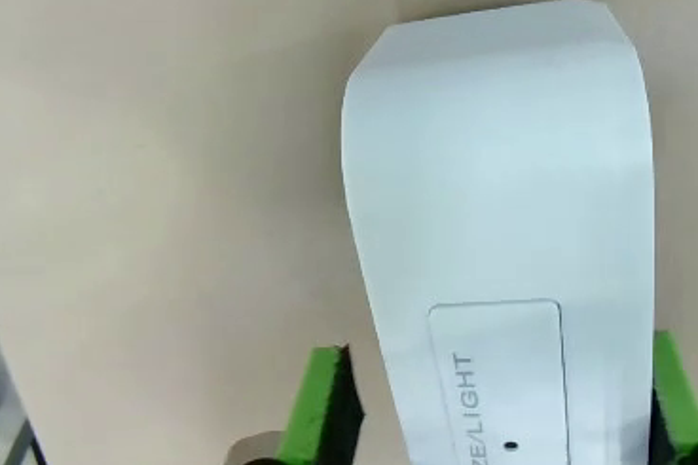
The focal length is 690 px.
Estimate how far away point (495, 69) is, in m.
0.102
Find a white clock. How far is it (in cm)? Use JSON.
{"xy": [497, 160], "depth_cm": 9.7}
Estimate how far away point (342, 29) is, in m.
0.160
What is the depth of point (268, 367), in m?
0.204
